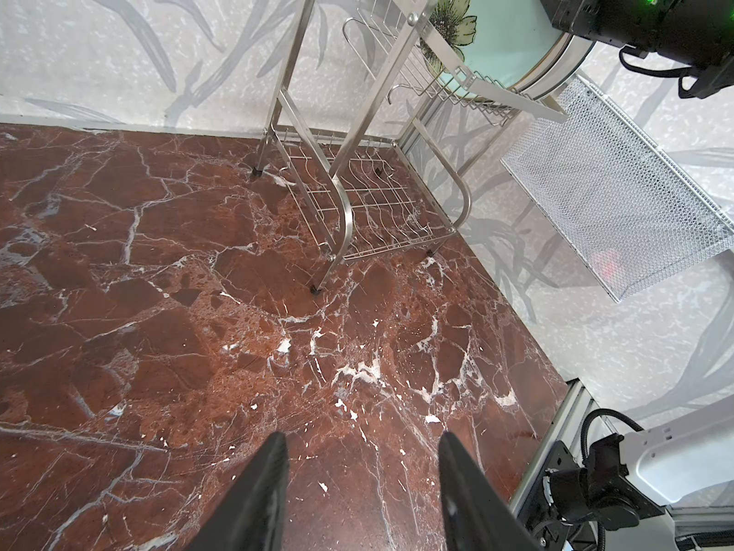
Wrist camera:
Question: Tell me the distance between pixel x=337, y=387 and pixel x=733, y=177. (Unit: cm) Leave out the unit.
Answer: 72

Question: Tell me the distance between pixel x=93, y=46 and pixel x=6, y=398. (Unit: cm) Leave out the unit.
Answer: 39

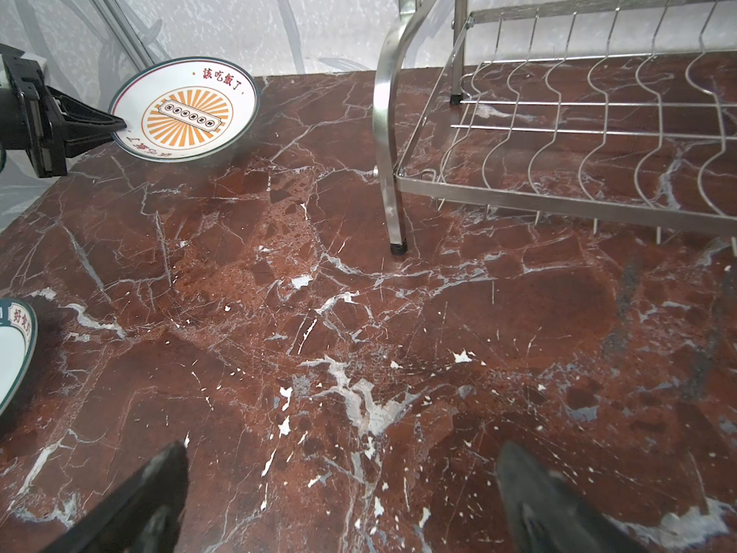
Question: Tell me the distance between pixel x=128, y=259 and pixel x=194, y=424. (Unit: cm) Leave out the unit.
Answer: 24

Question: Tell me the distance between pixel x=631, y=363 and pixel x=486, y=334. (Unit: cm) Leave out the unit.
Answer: 9

